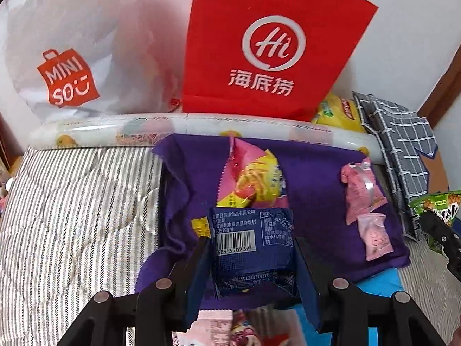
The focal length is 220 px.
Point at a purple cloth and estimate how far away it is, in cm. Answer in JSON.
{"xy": [318, 189], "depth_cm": 31.4}
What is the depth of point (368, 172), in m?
0.291
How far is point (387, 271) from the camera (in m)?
0.210
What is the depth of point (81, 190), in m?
0.221
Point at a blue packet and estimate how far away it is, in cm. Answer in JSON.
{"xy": [251, 242], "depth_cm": 10.9}
